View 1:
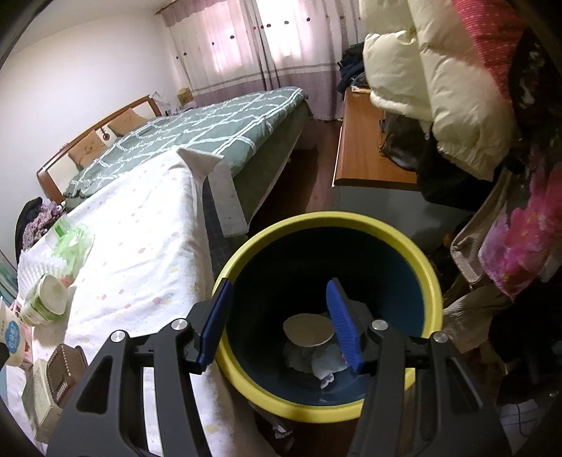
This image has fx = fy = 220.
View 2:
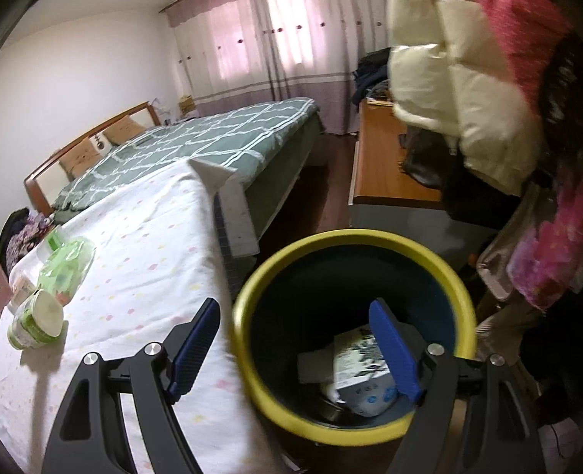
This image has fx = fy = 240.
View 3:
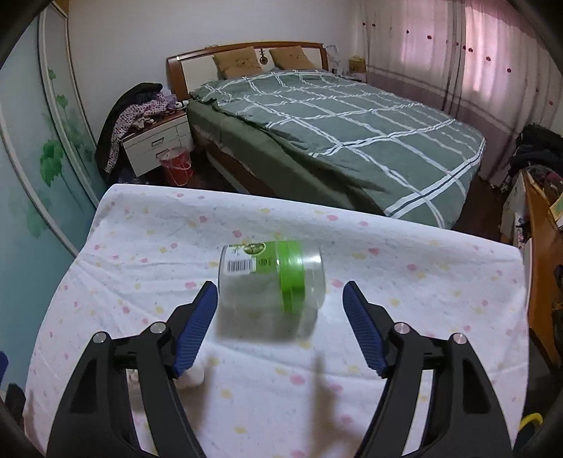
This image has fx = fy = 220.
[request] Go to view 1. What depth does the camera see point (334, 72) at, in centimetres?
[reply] 205.7 cm from the camera.
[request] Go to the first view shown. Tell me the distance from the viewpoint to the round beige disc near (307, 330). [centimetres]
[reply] Its depth is about 32.3 cm.
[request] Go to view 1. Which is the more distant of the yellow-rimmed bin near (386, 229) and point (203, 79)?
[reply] Point (203, 79), I'd say.
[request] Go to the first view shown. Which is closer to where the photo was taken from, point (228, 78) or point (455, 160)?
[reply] Point (455, 160) is nearer the lens.
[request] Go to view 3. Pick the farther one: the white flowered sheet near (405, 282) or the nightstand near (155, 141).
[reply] My answer is the nightstand.
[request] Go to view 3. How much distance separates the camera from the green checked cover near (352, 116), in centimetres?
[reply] That's 101.7 cm.
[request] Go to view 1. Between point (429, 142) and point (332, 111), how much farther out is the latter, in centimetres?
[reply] Estimated 217.9 cm.
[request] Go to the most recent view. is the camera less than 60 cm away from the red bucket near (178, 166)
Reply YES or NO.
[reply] NO.
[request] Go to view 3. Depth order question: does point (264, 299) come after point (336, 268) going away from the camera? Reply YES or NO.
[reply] NO.
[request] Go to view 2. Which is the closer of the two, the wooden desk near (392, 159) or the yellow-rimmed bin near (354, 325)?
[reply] It's the yellow-rimmed bin.
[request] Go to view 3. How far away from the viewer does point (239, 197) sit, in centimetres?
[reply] It's about 22.9 cm away.
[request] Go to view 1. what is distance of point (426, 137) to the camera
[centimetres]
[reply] The camera is 25.8 cm from point (426, 137).
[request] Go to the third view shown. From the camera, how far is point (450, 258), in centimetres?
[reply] Around 17.2 cm.
